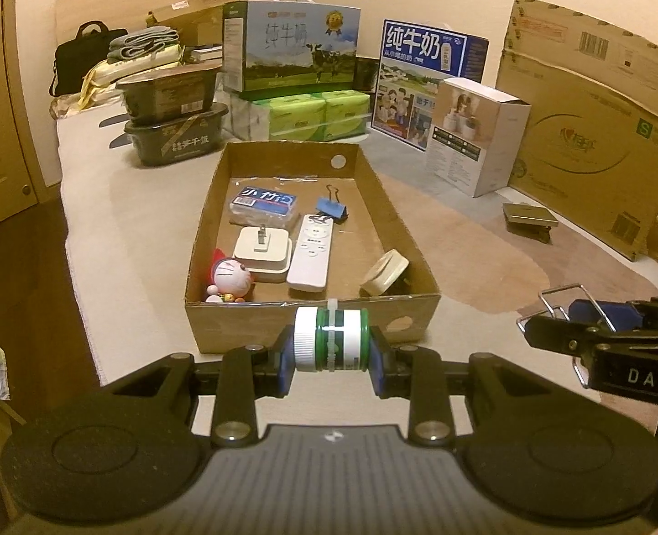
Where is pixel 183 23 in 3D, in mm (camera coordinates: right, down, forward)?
(-607, -992, 1042)

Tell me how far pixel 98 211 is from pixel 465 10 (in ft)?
4.497

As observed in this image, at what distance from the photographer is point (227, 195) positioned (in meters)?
0.488

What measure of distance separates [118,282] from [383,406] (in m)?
0.318

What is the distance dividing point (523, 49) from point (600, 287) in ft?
1.487

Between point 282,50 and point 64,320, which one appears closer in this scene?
point 282,50

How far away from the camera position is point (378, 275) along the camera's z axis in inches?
13.16

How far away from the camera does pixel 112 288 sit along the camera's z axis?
0.337 metres

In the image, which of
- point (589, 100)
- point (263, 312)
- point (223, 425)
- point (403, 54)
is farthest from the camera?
point (403, 54)

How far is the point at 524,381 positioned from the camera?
78mm

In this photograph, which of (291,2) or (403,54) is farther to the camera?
(403,54)

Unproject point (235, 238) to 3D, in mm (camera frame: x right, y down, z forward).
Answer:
(-117, -36, 414)

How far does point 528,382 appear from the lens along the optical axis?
7.7 centimetres

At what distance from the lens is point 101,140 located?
66.4 centimetres

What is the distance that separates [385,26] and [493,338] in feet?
2.255

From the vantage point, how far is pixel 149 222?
1.424ft

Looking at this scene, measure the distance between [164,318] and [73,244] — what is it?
22.5 centimetres

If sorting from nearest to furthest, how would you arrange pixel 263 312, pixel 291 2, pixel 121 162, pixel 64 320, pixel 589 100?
1. pixel 263 312
2. pixel 589 100
3. pixel 291 2
4. pixel 121 162
5. pixel 64 320

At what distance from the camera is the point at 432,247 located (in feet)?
1.455

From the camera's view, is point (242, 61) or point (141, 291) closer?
point (141, 291)

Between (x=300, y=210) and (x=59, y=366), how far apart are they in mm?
860

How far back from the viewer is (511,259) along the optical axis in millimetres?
436

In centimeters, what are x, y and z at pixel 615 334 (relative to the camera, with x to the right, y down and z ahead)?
(13.3, 3.4, 11.5)
